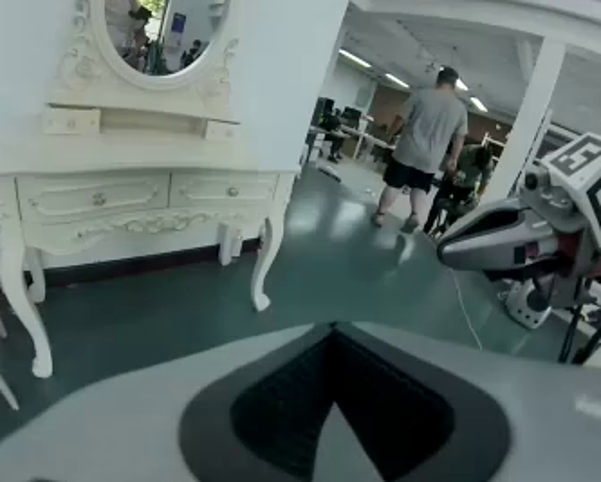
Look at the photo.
At which pixel can you see a dressing table, and how far away, in centimeters? (138, 197), 73cm
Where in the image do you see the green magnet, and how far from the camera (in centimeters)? No green magnet in view, so I can't say.
